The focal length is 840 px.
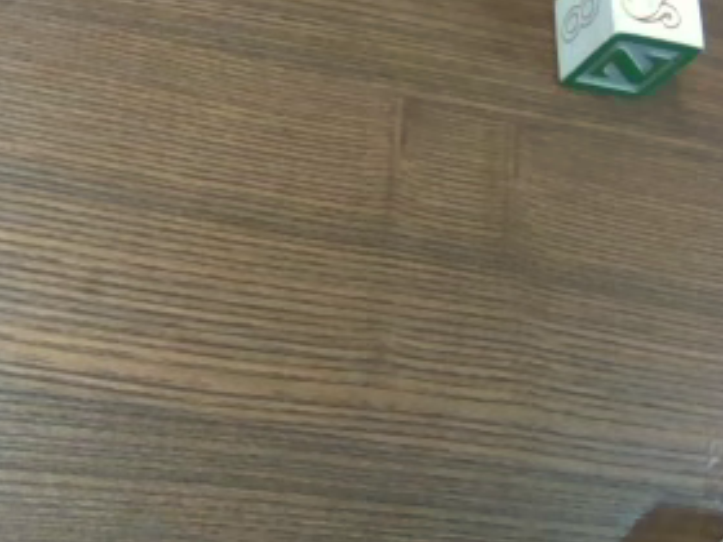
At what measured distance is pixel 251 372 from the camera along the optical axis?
0.688ft

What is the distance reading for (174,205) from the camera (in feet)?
0.711

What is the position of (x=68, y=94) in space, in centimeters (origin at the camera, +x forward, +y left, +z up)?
(21.7, 7.7, 4.7)

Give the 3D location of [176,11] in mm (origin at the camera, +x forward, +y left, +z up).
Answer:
(235, 52, 73)

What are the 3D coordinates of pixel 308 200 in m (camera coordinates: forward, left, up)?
(0.230, 0.015, 0.019)

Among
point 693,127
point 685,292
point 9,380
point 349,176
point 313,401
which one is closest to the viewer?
point 9,380

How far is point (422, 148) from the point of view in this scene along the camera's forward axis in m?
0.247

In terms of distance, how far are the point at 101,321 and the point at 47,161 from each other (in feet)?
0.146

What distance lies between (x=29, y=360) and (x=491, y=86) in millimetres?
157

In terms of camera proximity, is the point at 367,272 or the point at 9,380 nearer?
the point at 9,380

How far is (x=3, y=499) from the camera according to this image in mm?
181

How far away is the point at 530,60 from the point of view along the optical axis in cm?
27.0

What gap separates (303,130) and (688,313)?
0.418ft

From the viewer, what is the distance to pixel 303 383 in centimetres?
21.3

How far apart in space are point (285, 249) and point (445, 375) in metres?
0.055

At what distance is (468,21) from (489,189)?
0.056 metres

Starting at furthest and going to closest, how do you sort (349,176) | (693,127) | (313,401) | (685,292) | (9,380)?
1. (693,127)
2. (685,292)
3. (349,176)
4. (313,401)
5. (9,380)

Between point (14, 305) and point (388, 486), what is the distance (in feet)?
0.339

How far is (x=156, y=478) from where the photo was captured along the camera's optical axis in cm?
19.4

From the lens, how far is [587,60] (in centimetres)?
25.8

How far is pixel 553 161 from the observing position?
0.856 ft

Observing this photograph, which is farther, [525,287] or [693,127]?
[693,127]

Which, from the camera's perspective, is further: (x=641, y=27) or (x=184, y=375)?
(x=641, y=27)
